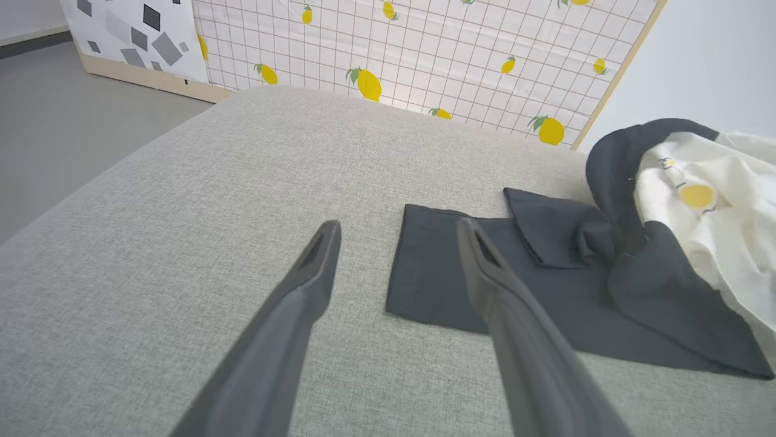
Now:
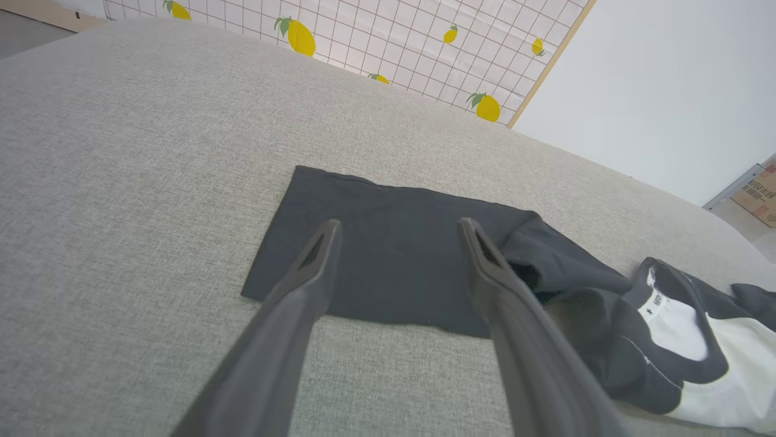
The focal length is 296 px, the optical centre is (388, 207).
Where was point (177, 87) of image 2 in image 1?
[304, 145]
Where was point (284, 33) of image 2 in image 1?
[354, 81]
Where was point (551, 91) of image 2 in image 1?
[618, 106]
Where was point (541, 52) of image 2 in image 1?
[603, 71]
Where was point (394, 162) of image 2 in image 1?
[484, 196]
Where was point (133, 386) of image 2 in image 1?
[324, 378]
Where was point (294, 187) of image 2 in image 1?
[408, 222]
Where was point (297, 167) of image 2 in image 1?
[406, 206]
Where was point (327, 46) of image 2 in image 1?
[392, 88]
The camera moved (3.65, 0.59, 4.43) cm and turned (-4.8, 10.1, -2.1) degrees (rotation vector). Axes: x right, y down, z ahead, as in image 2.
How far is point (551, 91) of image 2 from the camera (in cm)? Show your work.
In image 1: (618, 106)
Lens distortion: small
With the camera's turn undone = (618, 106) rotated by (4.8, -10.1, 2.1) degrees = (552, 97)
Parallax in y = 97 − 91 = 6 px, too small to triangulate
Depth ≈ 101.9 cm
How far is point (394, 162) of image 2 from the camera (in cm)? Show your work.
In image 1: (484, 196)
Lens distortion: small
With the camera's turn undone = (484, 196) rotated by (4.8, -10.1, 2.1) degrees = (430, 174)
Parallax in x = 430 − 394 = 36 px
Pixels from centre = 430 − 388 = 42 px
Depth = (focal length × move right − pixels from centre × move ahead) / parallax = (296 × 3.65 − 42 × 4.43) / 36 = (1080.4 − 186.06) / 36 = 894.34 / 36 = 24.8 cm
